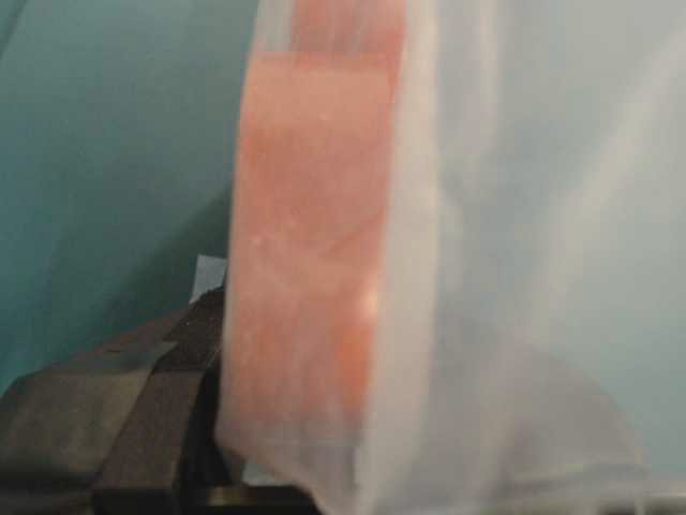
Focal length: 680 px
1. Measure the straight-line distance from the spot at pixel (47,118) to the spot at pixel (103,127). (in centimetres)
1.7 centimetres
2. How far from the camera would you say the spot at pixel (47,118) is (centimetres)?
20.8 centimetres
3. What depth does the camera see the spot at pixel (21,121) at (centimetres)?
20.7 centimetres
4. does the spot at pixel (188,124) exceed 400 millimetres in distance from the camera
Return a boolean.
false
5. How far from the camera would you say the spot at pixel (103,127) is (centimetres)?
20.9 centimetres
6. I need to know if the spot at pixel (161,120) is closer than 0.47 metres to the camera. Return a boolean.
true
